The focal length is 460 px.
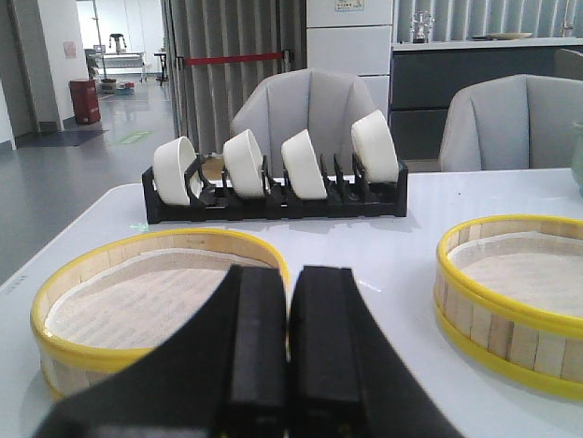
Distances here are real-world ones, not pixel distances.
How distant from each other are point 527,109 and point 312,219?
67.6 cm

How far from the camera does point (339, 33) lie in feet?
10.052

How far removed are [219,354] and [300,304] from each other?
0.025 meters

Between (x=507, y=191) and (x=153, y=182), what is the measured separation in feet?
1.966

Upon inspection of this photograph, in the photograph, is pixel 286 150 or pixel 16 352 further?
pixel 286 150

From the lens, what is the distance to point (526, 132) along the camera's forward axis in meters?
1.055

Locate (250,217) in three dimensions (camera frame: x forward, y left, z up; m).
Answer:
(0.712, 0.063, 0.002)

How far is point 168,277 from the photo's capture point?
19.52 inches

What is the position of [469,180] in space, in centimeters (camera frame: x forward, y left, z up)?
(87.5, -33.9, 7.4)

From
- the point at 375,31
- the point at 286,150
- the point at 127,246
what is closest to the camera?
the point at 127,246

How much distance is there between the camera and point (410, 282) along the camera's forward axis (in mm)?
527

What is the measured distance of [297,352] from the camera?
3.37 inches

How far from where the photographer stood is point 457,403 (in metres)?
0.358

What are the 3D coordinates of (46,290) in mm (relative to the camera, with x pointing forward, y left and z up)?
(411, 217, -63)

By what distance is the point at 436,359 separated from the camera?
0.405 m

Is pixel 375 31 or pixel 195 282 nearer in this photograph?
pixel 195 282

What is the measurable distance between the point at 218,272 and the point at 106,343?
0.141 m

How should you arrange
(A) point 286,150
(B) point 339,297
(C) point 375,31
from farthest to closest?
1. (C) point 375,31
2. (A) point 286,150
3. (B) point 339,297

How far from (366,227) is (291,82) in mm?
969

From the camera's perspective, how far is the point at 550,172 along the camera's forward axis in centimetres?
90.5

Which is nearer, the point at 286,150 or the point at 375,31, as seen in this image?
the point at 286,150

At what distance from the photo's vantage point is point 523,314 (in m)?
0.354
